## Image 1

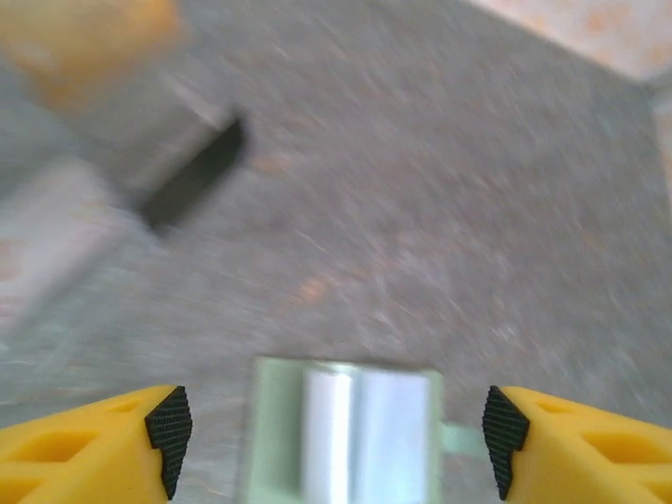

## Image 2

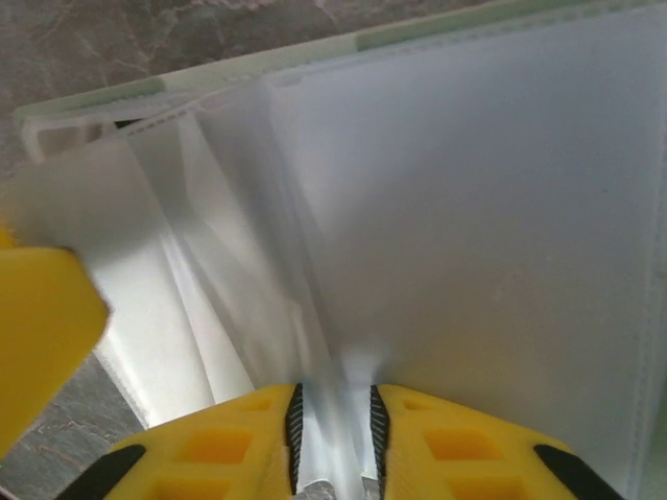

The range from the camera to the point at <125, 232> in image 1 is 245 mm.
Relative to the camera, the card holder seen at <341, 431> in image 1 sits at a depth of 295 mm.
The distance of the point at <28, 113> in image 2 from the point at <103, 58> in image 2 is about 38 mm.
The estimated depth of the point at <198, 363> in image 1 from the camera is 267 mm.
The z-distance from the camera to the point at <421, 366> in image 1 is 343 mm.
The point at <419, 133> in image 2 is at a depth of 65 mm.
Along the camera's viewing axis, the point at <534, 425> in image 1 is 73 mm out.
